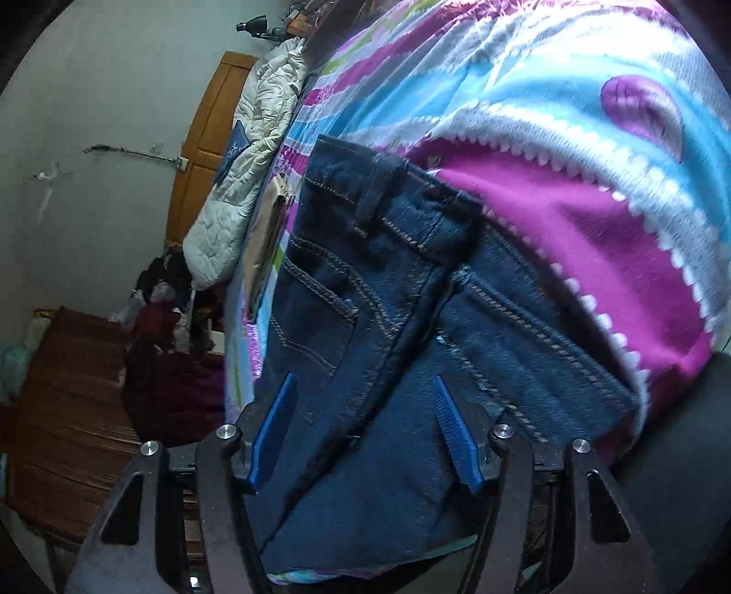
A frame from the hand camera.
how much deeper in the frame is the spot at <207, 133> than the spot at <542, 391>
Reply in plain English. Depth difference is 127.1 cm.
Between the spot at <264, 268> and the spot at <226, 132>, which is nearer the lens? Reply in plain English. The spot at <264, 268> is closest.
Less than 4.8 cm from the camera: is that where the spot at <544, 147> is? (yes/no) No.
